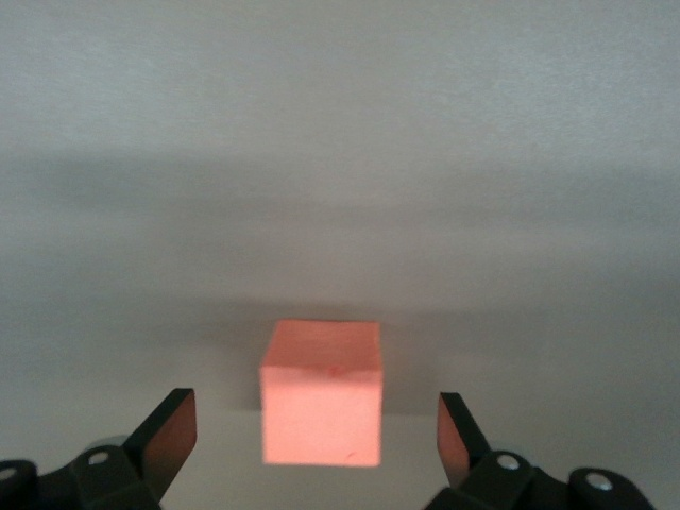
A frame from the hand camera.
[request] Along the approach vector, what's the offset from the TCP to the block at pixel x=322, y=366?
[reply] 42 mm
